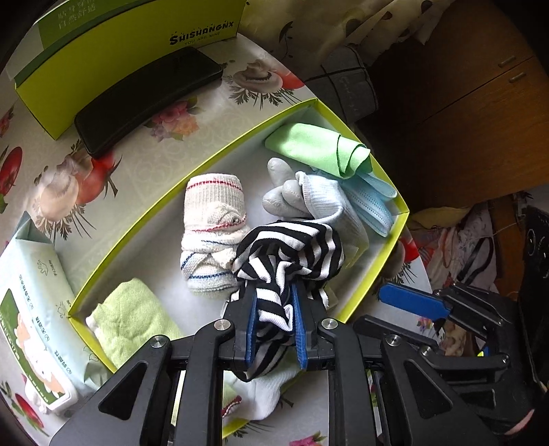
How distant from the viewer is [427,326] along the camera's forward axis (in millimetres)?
228

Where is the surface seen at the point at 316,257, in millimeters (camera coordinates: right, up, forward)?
(24, -15, 115)

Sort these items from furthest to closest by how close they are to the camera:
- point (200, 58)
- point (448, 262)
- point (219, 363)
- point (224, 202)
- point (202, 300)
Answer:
point (448, 262) → point (200, 58) → point (202, 300) → point (224, 202) → point (219, 363)

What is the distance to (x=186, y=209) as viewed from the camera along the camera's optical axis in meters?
0.12

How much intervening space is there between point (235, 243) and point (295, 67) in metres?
0.35

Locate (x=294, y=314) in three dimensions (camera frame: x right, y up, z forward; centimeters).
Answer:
(1.0, -3.9, 9.3)

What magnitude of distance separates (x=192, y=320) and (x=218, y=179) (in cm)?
10.4

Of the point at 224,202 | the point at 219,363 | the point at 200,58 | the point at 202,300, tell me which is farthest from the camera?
the point at 200,58

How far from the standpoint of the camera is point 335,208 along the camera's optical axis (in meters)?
0.12

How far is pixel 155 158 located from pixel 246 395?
194 millimetres

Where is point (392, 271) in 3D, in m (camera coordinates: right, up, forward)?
(0.137, -0.048, 0.213)

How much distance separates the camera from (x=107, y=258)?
0.10m

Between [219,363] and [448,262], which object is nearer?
[219,363]

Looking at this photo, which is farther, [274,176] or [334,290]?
[334,290]

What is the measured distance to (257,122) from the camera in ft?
0.61

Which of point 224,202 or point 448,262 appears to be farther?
point 448,262

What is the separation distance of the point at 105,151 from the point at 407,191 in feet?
3.37

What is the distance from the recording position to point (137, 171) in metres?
0.15

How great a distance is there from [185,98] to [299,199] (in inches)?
6.22

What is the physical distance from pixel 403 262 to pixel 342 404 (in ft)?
0.75

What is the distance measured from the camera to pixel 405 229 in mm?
221

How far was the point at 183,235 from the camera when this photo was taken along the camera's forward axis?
0.15m

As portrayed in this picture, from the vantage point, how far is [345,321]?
147 mm
